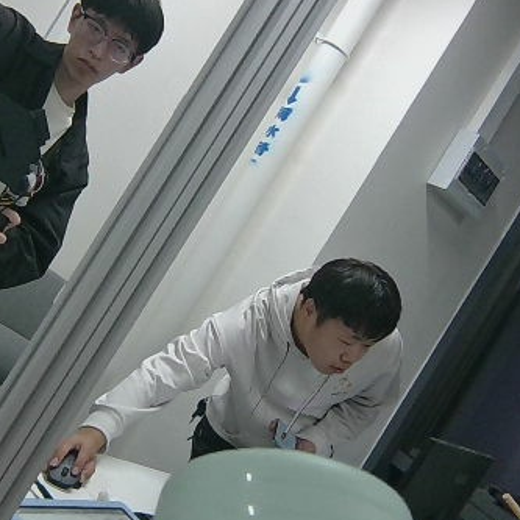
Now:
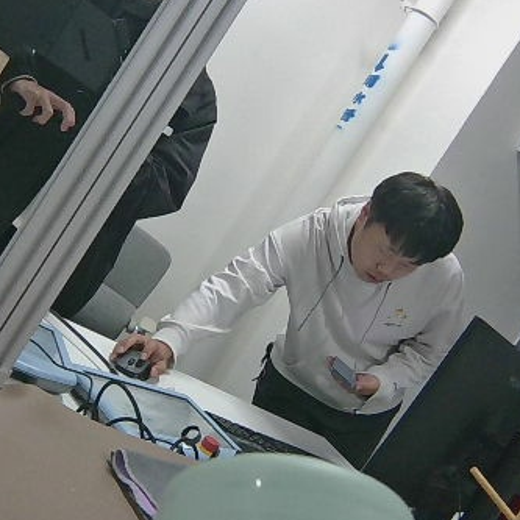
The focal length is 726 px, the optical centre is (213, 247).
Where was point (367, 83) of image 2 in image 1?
[280, 116]
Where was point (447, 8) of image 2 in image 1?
[357, 39]
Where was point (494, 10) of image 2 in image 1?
[402, 44]
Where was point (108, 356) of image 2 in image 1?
hidden
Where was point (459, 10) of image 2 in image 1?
[369, 41]
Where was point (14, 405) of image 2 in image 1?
out of view
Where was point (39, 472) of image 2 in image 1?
out of view
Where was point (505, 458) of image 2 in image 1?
out of view
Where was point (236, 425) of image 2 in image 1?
out of view
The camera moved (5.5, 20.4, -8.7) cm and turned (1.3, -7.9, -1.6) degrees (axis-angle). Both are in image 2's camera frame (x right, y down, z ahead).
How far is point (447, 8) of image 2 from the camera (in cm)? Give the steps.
Match in image 1: (357, 39)
Lens distortion: small
Corrected for the turn = (357, 39) rotated by (-1.3, 7.9, 1.6) degrees = (469, 55)
Disparity in y = 55 - 8 = 47 px
Pixels from centre = 55 - 247 = -192 px
Depth = (focal length × move down - pixels from centre × move ahead) / disparity = (726 × 20.4 - (-192) × (-8.7)) / 47 = (14810.4 - 1670.4) / 47 = 13140 / 47 = 279.6 cm
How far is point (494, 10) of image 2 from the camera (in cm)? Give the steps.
Match in image 1: (402, 44)
Lens distortion: small
Corrected for the turn = (402, 44) rotated by (-1.3, 7.9, 1.6) degrees = (518, 59)
Disparity in y = 59 - 10 = 49 px
Pixels from centre = 59 - 247 = -188 px
Depth = (focal length × move down - pixels from centre × move ahead) / disparity = (726 × 20.4 - (-188) × (-8.7)) / 49 = (14810.4 - 1635.6) / 49 = 13174.8 / 49 = 268.9 cm
